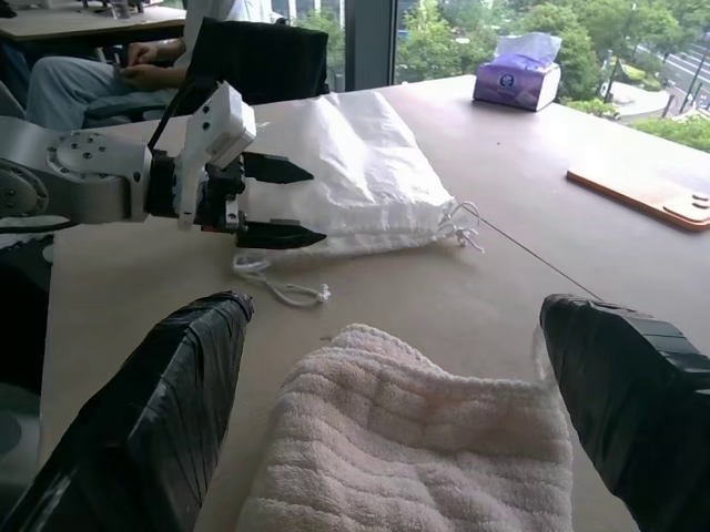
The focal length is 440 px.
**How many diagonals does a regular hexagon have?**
A regular hexagon has nine diagonals.

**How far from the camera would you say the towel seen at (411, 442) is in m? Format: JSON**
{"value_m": 0.206}

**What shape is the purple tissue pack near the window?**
A rectangular box

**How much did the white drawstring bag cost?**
I can't tell the bag's price from a photo.

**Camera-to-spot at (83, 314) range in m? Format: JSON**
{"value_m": 0.327}

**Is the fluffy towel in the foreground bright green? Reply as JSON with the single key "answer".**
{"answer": "no"}

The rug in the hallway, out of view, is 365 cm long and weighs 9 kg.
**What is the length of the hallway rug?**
365 cm

